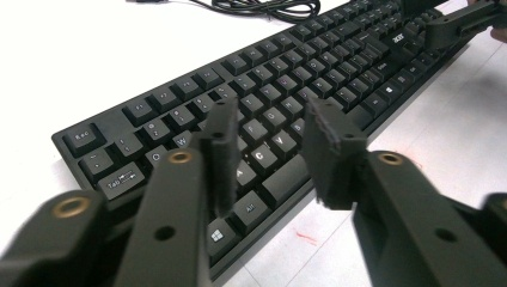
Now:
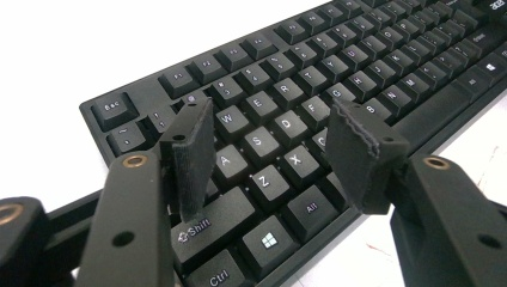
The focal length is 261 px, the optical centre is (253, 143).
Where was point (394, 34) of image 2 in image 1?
[318, 64]
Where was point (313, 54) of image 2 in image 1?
[253, 84]
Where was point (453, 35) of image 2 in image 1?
[363, 64]
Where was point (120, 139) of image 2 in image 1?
[91, 163]
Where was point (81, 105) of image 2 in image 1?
[53, 136]
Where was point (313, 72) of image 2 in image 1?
[253, 99]
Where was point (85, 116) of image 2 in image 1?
[57, 145]
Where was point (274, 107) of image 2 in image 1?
hidden
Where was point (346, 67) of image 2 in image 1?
[279, 94]
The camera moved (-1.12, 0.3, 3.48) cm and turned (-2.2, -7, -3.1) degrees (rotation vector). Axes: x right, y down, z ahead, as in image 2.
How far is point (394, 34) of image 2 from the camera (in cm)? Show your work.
Match in image 1: (318, 64)
Lens distortion: small
With the camera's turn undone = (318, 64) rotated by (2.2, 7, 3.1) degrees = (359, 54)
Shift in x = 359 - 394 = -35 px
Pixels from centre = 359 - 253 = 106 px
Depth = (focal length * move right - pixels from centre * move ahead) / shift = (261 * (-1.12) - 106 * 3.48) / (-35) = (-292.32 - 368.88) / (-35) = -661.2 / (-35) = 18.9 cm
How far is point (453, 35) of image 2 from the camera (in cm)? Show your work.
Match in image 1: (363, 64)
Lens distortion: small
With the camera's turn undone = (363, 64) rotated by (2.2, 7, 3.1) degrees = (409, 55)
Shift in x = 409 - 453 = -44 px
Pixels from centre = 409 - 253 = 156 px
Depth = (focal length * move right - pixels from centre * move ahead) / shift = (261 * (-1.12) - 156 * 3.48) / (-44) = (-292.32 - 542.88) / (-44) = -835.2 / (-44) = 19.0 cm
